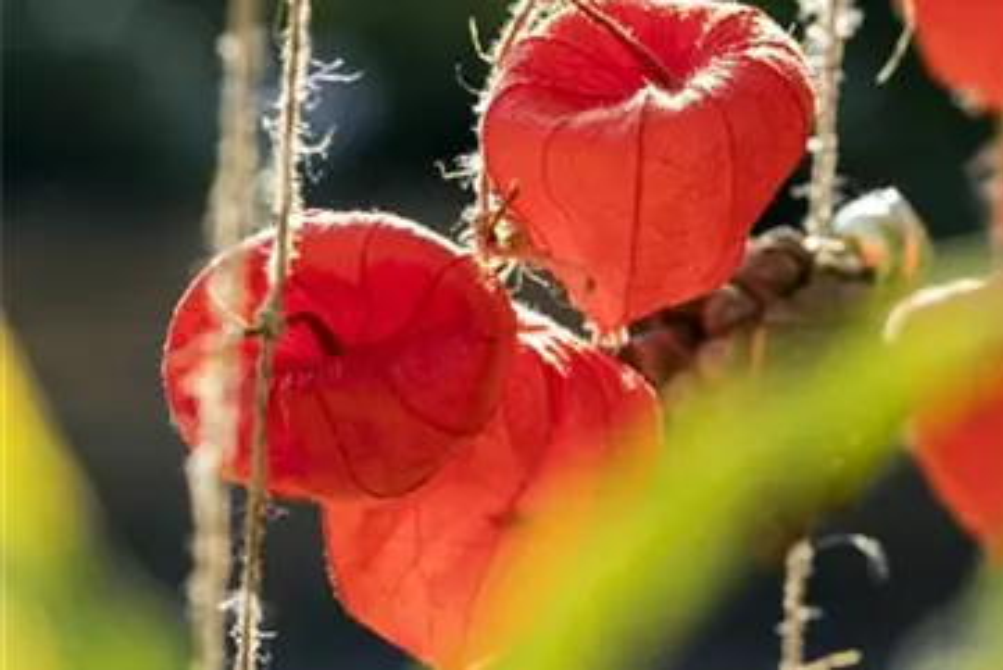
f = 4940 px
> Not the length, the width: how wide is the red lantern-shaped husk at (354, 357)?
Just about 5.0 centimetres.
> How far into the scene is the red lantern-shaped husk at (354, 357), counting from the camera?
It's roughly 70.6 centimetres from the lens.
